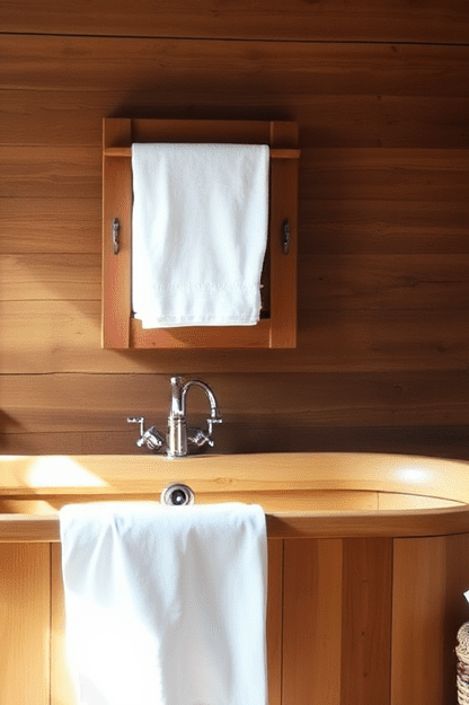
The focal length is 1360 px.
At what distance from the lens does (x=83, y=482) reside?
146 inches

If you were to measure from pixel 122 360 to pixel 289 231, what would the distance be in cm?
61

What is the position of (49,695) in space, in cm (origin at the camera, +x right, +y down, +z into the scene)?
(-39, 72, 291)

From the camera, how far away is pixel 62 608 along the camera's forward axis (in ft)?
9.48

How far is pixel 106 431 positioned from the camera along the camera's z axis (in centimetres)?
397

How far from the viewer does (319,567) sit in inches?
116

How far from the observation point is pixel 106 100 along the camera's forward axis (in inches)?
153

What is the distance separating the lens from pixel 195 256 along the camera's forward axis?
3.83 meters

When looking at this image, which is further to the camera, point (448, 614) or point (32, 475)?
point (32, 475)

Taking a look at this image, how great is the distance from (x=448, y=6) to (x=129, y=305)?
132 cm

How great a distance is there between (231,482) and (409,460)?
1.62ft

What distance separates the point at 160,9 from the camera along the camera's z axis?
3.89 m

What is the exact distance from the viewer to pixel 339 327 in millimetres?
4054

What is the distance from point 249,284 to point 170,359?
1.11 feet

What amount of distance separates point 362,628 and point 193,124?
5.20ft

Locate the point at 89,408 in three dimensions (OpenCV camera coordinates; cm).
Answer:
(-42, 16, 395)

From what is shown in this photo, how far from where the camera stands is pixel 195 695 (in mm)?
2878

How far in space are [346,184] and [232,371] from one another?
2.13ft

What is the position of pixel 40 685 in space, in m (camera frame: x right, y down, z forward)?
(-0.41, 0.69, 2.90)

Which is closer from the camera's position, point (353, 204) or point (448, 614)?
point (448, 614)
